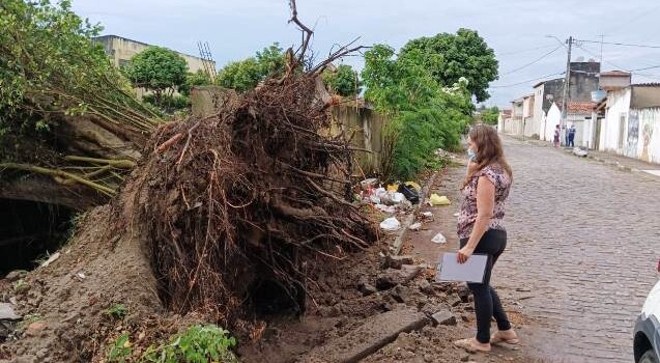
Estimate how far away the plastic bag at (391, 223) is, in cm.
993.8
